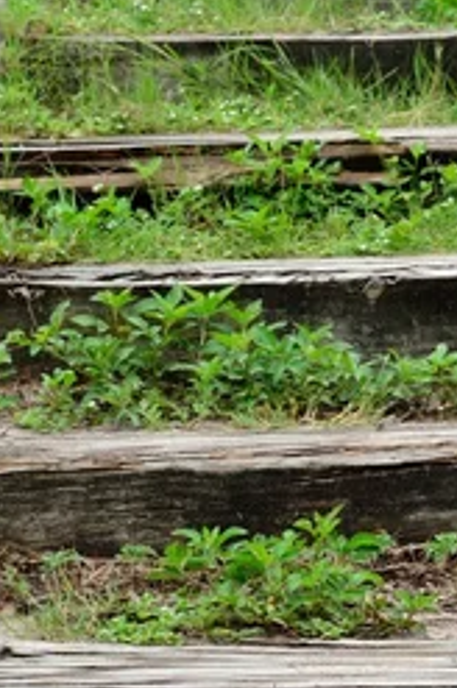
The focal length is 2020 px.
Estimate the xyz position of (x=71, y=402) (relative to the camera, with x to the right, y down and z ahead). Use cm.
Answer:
(-26, 10, 338)

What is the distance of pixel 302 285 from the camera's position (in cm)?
358

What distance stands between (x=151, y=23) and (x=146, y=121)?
525 mm

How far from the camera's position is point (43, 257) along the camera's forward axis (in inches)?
146

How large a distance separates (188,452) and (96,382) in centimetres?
38

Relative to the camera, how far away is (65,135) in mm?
4239

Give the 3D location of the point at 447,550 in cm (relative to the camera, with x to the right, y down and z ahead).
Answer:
(32, 30, 298)

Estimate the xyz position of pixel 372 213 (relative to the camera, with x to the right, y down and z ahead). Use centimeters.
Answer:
(28, -25, 395)

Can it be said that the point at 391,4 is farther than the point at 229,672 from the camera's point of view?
Yes

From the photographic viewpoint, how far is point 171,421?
3.36 meters

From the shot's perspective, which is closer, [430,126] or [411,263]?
[411,263]

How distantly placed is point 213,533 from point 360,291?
743 mm

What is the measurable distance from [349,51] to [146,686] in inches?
92.0

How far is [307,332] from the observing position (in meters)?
3.47

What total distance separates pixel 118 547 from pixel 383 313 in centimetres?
75

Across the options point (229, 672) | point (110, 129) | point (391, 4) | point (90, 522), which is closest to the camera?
point (229, 672)

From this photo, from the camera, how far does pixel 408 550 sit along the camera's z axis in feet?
9.95

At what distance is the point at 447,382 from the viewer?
3.39m

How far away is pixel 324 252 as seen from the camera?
3.76m

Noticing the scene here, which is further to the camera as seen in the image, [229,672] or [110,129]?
[110,129]

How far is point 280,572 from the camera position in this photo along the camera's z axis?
9.35 feet

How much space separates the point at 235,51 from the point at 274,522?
1.77m

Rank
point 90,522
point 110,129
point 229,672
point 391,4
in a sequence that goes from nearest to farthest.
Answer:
point 229,672, point 90,522, point 110,129, point 391,4
